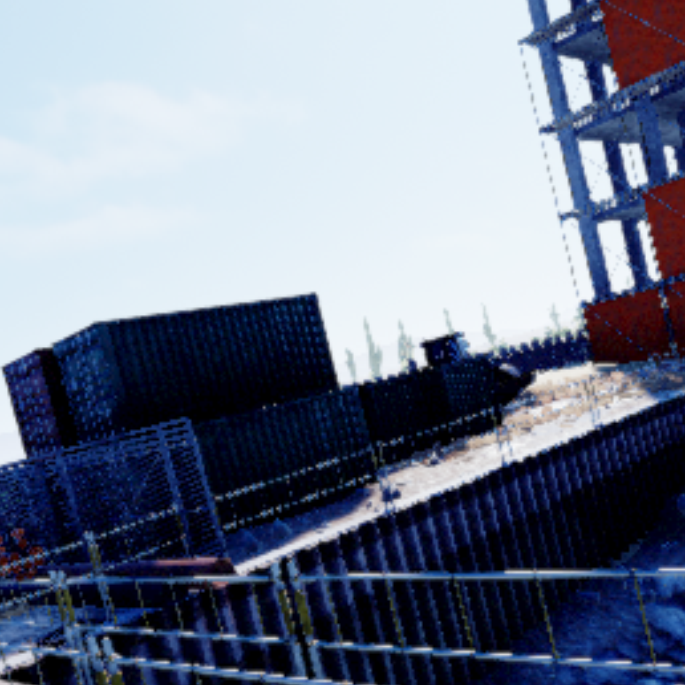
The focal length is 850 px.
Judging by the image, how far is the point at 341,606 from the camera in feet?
49.4

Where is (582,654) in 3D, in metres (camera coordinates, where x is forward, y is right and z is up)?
(17.48, 5.26, -6.82)

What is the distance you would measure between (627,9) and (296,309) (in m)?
21.8

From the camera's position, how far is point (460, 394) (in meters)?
26.4

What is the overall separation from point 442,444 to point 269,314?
7812 millimetres

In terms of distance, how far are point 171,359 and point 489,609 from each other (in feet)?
29.7

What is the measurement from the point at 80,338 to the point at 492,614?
10.9 meters

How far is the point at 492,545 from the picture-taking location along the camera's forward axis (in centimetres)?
1806

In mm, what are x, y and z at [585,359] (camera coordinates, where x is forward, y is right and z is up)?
(45692, 13529, -1084)

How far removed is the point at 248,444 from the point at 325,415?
2.31 m

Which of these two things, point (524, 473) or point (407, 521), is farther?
point (524, 473)

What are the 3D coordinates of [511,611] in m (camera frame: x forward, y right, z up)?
(17.97, 3.77, -5.98)

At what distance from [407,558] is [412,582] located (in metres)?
0.49

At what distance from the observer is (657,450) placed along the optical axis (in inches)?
924

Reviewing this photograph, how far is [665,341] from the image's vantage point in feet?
115

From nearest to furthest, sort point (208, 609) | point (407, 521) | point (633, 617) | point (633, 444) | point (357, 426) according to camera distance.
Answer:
1. point (208, 609)
2. point (407, 521)
3. point (633, 617)
4. point (357, 426)
5. point (633, 444)

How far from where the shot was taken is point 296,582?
20.2 ft

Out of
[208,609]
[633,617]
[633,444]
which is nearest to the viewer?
[208,609]

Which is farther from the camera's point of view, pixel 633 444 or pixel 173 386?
pixel 633 444

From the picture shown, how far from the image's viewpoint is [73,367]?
20217 millimetres

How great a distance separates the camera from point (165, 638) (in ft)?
41.8

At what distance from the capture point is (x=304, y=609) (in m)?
6.14

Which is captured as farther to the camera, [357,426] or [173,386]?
[357,426]
